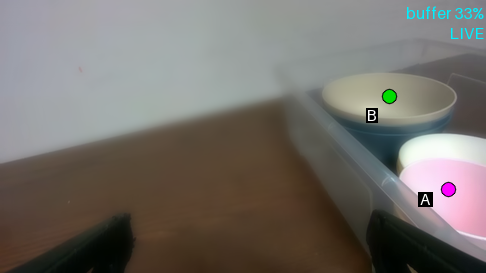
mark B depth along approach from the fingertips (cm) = 32.4
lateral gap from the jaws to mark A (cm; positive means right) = 16.8
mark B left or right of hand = right
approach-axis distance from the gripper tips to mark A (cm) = 9.2
